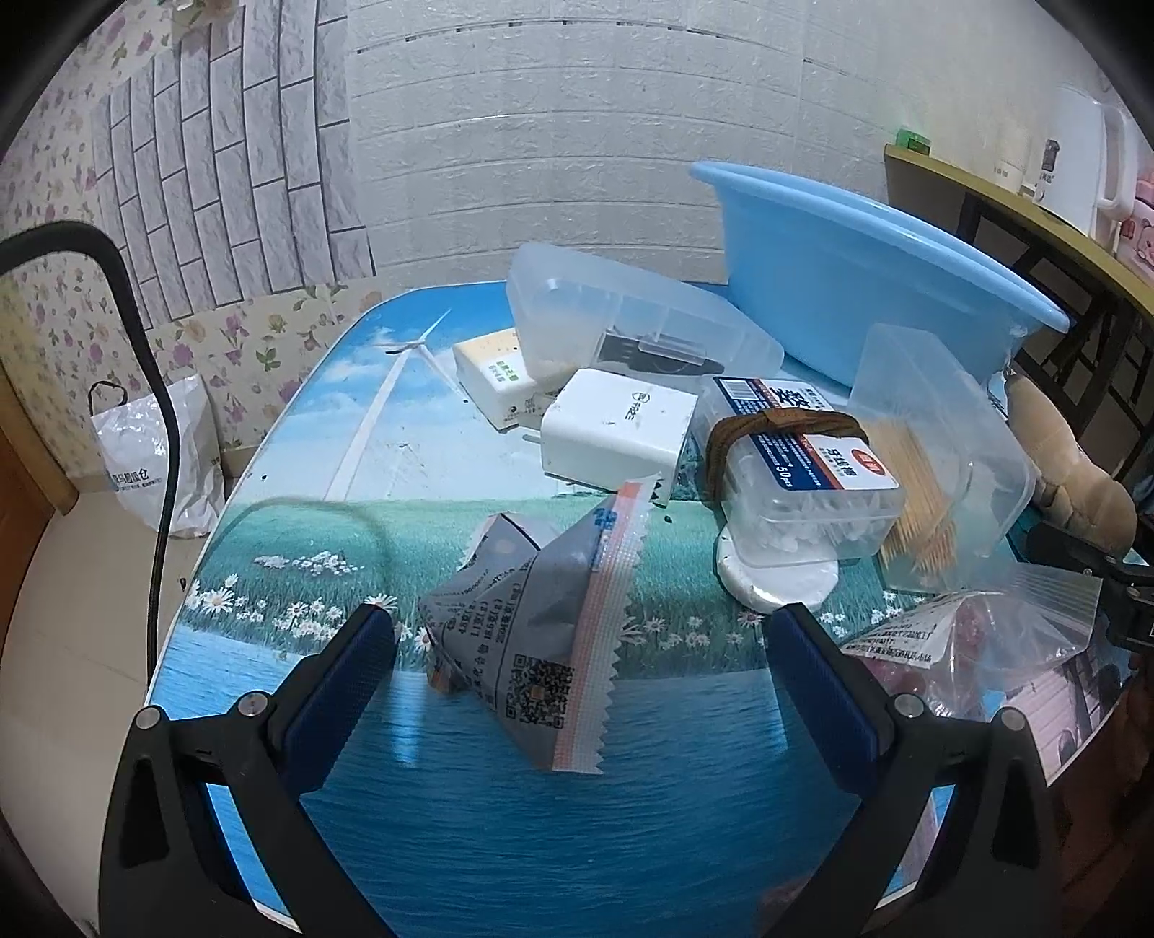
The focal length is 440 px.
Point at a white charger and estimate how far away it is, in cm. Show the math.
Location: (614, 433)
Edge pixels: (544, 415), (681, 451)
Size in the image = sqrt((681 - 544)^2 + (451 - 415)^2) = 142 px
True size ≈ 4.4 cm
Distance = focal length * true size / size in the image = 440 * 4.4 / 142 = 13.6 cm
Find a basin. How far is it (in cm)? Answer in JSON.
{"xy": [852, 267], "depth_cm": 14.4}
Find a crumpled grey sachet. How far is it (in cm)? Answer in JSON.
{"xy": [538, 636], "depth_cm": 8.2}
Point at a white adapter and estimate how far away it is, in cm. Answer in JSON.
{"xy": [495, 371], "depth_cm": 16.3}
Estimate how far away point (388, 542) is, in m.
0.135
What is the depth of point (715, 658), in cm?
10.8
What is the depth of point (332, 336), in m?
0.697
